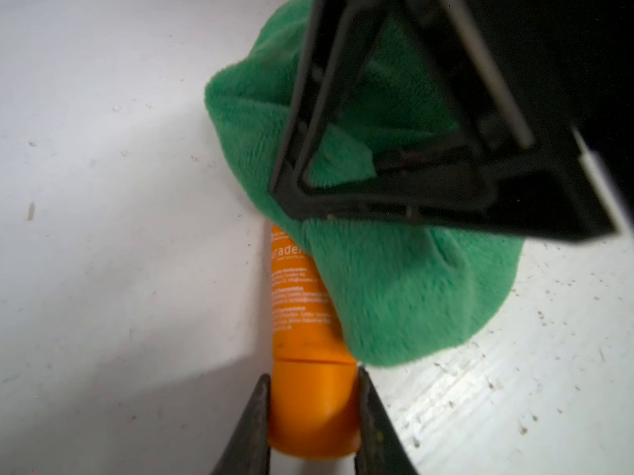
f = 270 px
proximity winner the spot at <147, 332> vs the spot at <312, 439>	spot at <312, 439>
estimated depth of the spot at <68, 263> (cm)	10
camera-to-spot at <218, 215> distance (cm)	11
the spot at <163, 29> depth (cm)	14
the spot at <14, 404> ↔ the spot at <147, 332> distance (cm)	5
